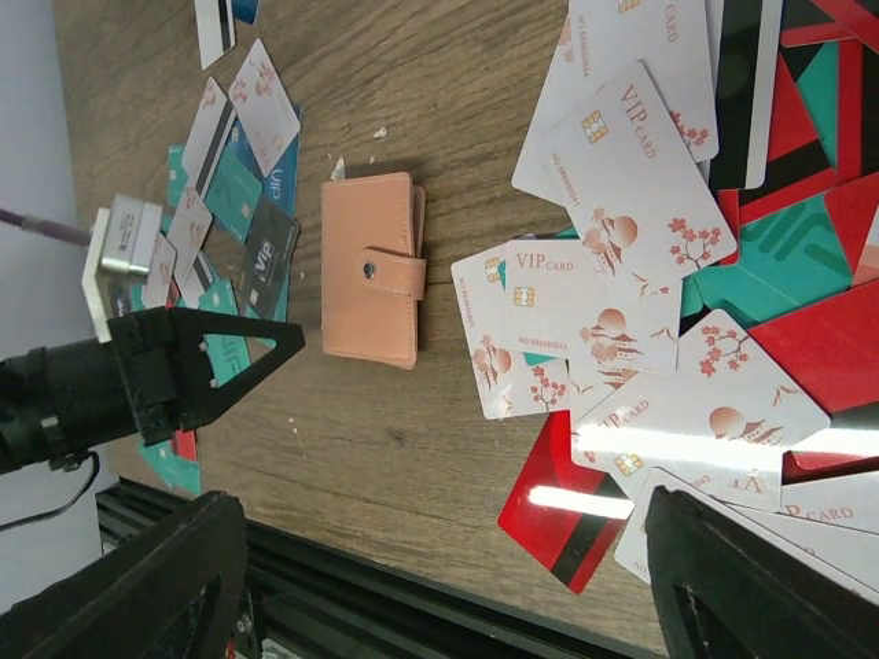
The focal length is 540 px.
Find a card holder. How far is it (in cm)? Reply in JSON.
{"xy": [374, 268], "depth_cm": 30.2}
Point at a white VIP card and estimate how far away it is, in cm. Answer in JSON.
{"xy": [718, 422], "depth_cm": 20.6}
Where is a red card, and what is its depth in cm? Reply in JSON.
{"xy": [569, 541], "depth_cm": 26.0}
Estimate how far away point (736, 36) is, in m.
0.191
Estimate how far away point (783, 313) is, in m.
0.189
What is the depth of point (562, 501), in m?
0.261
